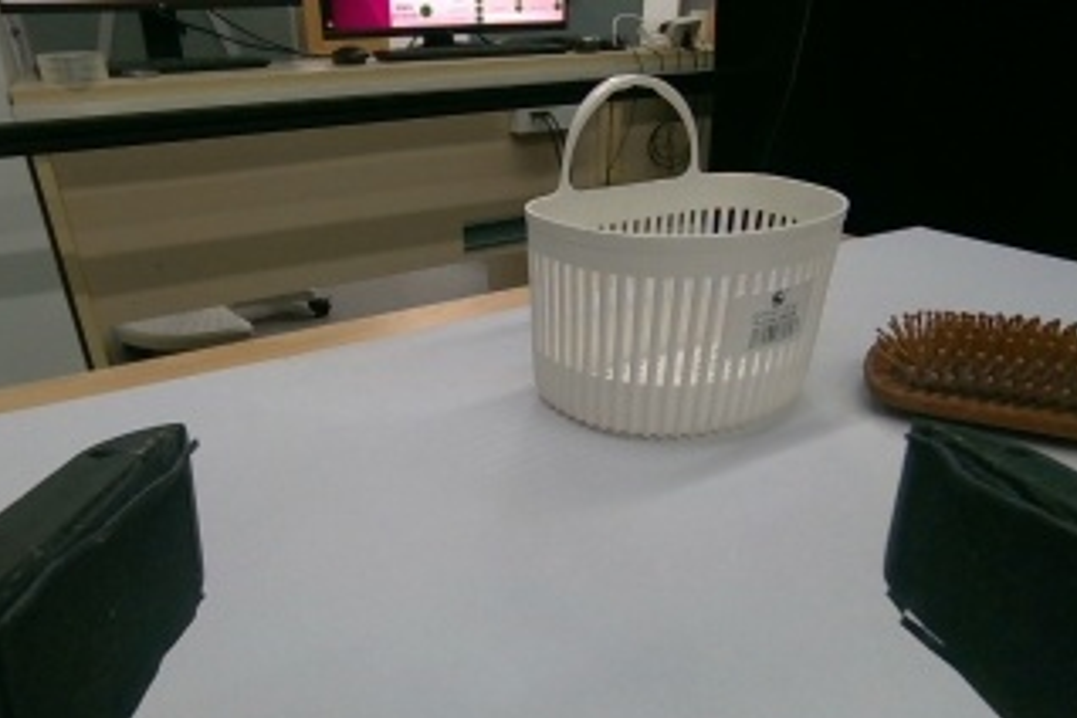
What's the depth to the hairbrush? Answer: About 35.2 centimetres.
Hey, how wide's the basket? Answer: About 14.4 centimetres.
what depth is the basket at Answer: About 31.7 centimetres.
